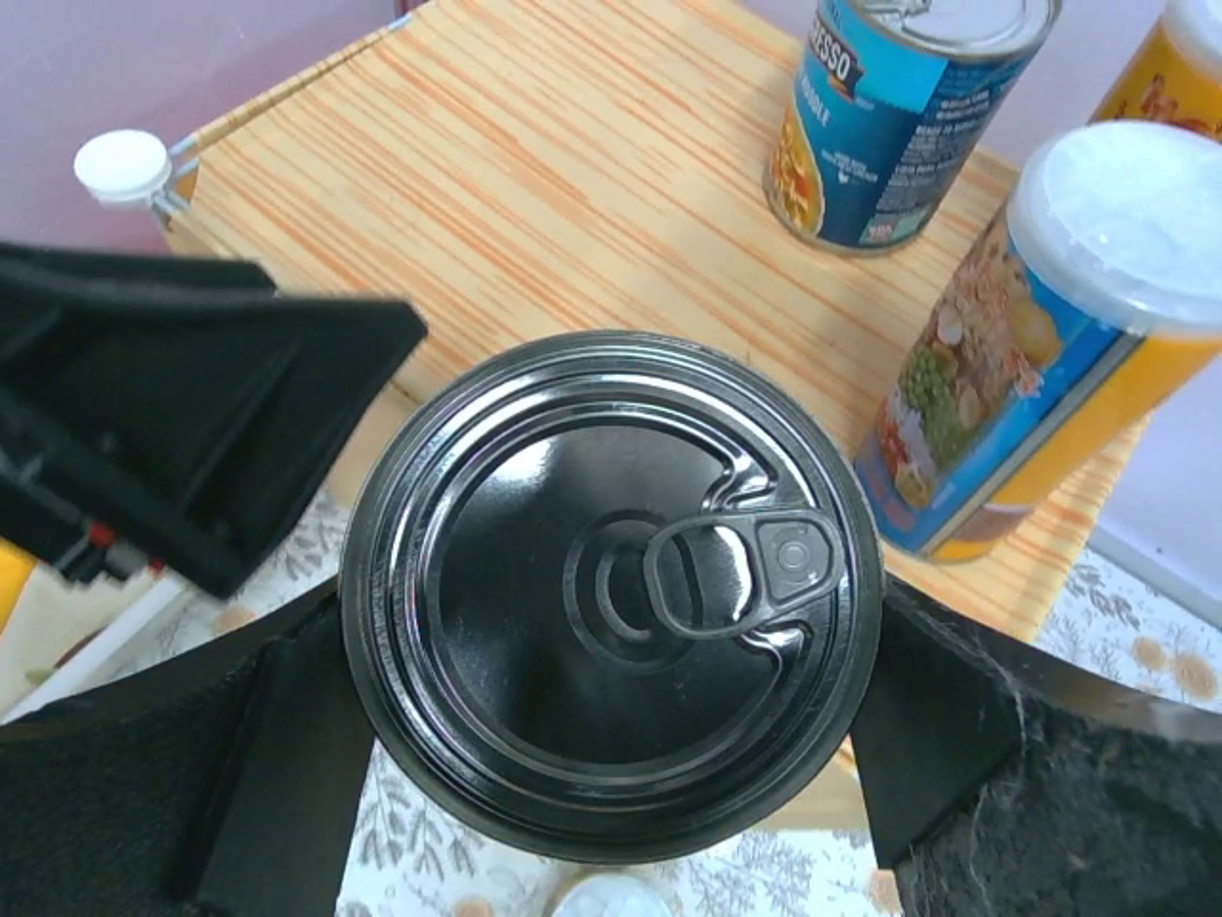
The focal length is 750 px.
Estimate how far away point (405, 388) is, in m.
0.288
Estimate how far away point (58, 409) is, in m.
0.138
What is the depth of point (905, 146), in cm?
28.7
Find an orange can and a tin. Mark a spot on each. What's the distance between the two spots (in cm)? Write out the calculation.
Orange can: at (1169, 85), depth ~ 22.8 cm
Tin: at (902, 85), depth ~ 26.6 cm
Difference in the image plane ~ 7.0 cm
Depth difference = 26.6 - 22.8 = 3.8 cm
Distance = sqrt(difference in the image plane**2 + depth difference**2) = sqrt(7.0**2 + 3.8**2) = 8.0 cm
